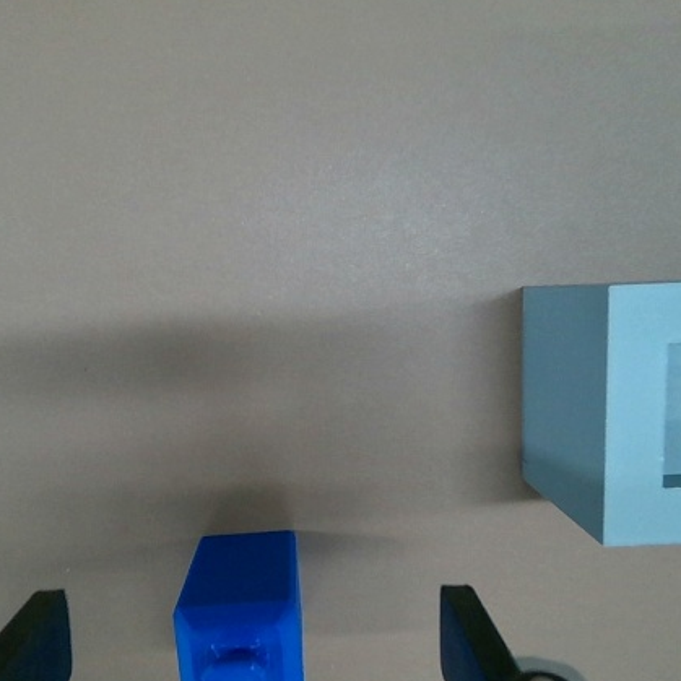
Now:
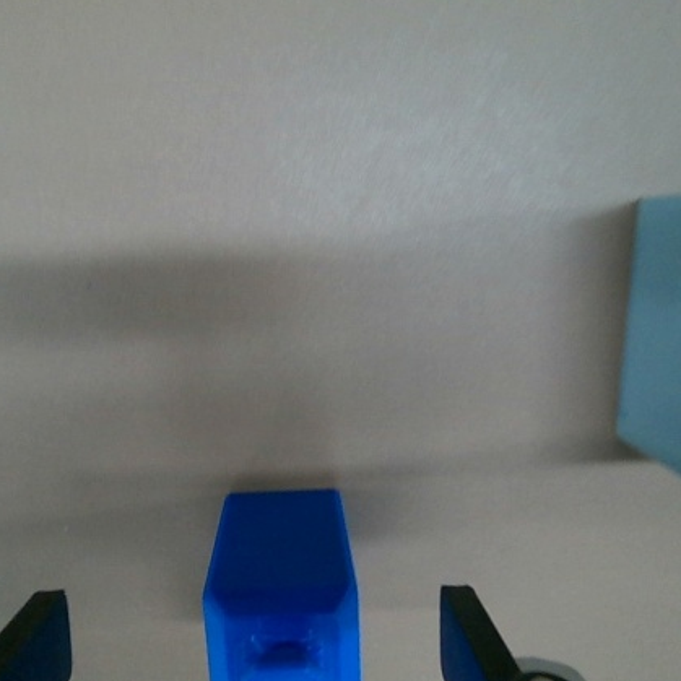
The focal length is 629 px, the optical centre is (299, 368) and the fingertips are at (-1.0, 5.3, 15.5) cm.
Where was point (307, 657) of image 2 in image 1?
[254, 659]
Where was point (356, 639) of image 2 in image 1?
[297, 647]
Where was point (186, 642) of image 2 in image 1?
[165, 667]
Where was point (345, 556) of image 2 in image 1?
[292, 581]
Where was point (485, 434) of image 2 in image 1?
[412, 481]
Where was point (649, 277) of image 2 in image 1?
[533, 350]
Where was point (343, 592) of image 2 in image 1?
[285, 608]
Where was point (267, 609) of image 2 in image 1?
[224, 622]
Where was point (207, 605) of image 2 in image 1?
[176, 620]
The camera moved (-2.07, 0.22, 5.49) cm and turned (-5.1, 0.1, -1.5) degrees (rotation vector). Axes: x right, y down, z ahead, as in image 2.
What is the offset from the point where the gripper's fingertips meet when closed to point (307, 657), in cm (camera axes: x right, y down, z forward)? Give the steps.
Match in image 1: (254, 659)
Lens distortion: small
With the camera's turn undone = (254, 659) rotated by (5.1, -0.1, 1.5) degrees = (248, 592)
Parallax in y = 592 - 657 = -65 px
Pixels from centre = 592 - 368 = 224 px
Depth = (focal length · move down - pixels from centre · move ahead) / parallax = (629 · 0.22 - 224 · 5.49) / (-65) = (138.38 - 1229.76) / (-65) = -1091.38 / (-65) = 16.8 cm
Right of the camera = (x - centre x) · depth / focal length = (307 - 299) · 16.8 / 629 = 0.2 cm
Down from the camera = (y - centre y) · depth / focal length = (657 - 368) · 16.8 / 629 = 7.7 cm
Offset = (right, down, depth) - fingertips = (0.2, 7.7, 16.8) - (-1.0, 5.3, 15.5) = (1.2, 2.4, 1.3) cm
If I closed now, would that point be between the fingertips? no
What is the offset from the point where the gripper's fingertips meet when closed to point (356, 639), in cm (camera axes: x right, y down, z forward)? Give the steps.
Match in image 1: (297, 647)
Lens distortion: small
With the camera's turn undone = (297, 647) rotated by (5.1, -0.1, 1.5) degrees = (290, 582)
Parallax in x = 290 - 356 = -66 px
Pixels from centre = 290 - 299 = -9 px
Depth = (focal length · move right - pixels from centre · move ahead) / parallax = (629 · (-2.07) - (-9) · 5.49) / (-66) = (-1302.03 - (-49.41)) / (-66) = -1252.62 / (-66) = 19.0 cm
Right of the camera = (x - centre x) · depth / focal length = (356 - 299) · 19.0 / 629 = 1.7 cm
Down from the camera = (y - centre y) · depth / focal length = (639 - 368) · 19.0 / 629 = 8.2 cm
Offset = (right, down, depth) - fingertips = (1.7, 8.2, 19.0) - (-1.0, 5.3, 15.5) = (2.7, 2.9, 3.5) cm
If I closed now, would that point be between the fingertips? no
